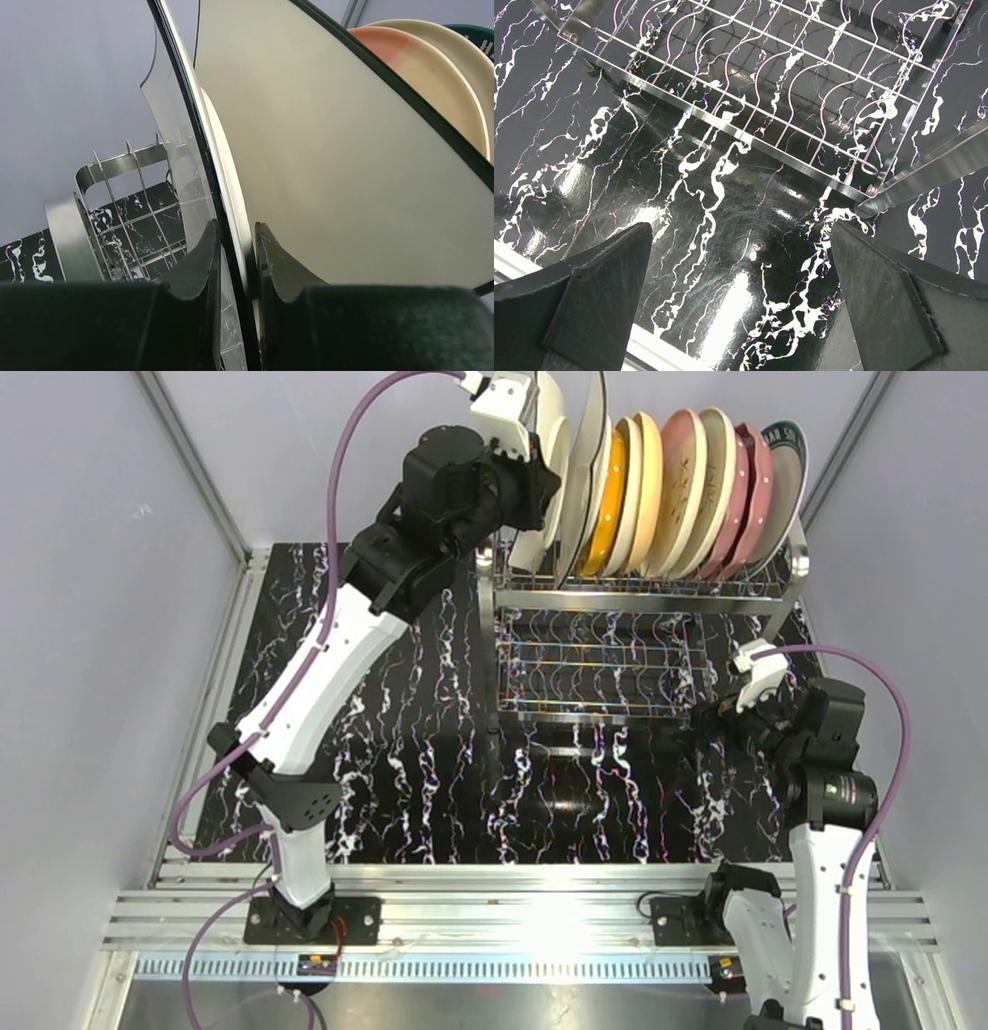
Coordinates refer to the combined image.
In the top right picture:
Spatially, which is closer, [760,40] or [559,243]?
[559,243]

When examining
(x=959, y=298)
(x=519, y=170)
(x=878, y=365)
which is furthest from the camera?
(x=519, y=170)

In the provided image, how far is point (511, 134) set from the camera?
1.317 ft

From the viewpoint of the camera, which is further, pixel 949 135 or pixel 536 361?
pixel 949 135

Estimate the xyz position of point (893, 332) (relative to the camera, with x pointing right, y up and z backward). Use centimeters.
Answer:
(4.3, -4.1, -8.7)

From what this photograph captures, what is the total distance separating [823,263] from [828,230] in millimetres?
35

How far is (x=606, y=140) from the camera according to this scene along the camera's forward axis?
0.389m

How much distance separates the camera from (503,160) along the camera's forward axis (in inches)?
15.55

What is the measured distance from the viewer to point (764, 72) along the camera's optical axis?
39.1 centimetres

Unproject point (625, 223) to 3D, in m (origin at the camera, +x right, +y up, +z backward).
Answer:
(-0.132, -0.044, -0.365)

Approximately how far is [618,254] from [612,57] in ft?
1.234

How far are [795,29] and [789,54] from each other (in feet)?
0.120

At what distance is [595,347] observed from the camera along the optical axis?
0.307 ft

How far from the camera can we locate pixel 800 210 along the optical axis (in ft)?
1.153

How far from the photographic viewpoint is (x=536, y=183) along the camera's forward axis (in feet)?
1.262

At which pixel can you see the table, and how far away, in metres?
(724, 234), 0.353 metres

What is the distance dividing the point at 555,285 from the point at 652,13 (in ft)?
1.427

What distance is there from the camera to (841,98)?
1.230ft
